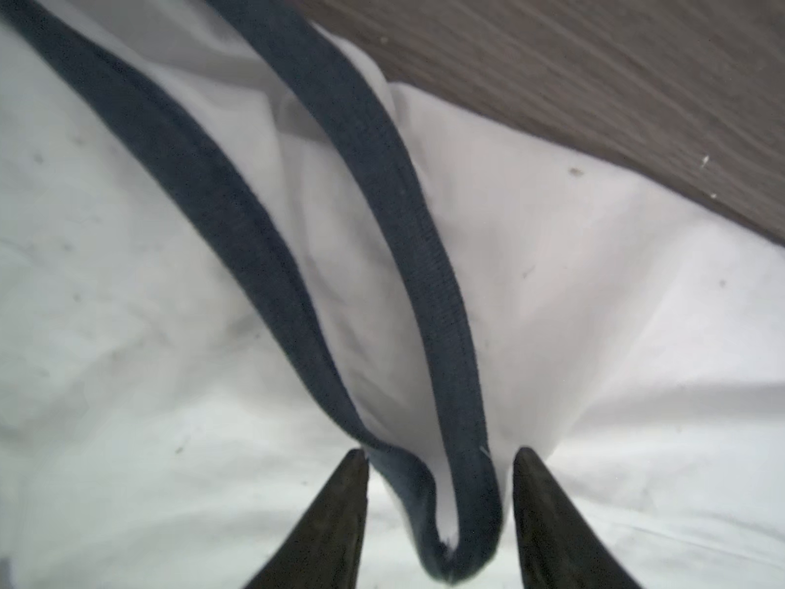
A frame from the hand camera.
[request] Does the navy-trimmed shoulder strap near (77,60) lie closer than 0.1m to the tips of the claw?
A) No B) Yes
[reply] A
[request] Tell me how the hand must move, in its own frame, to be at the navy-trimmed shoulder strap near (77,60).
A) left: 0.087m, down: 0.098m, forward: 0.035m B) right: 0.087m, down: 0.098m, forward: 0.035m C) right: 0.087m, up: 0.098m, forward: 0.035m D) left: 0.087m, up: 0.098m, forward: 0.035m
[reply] D
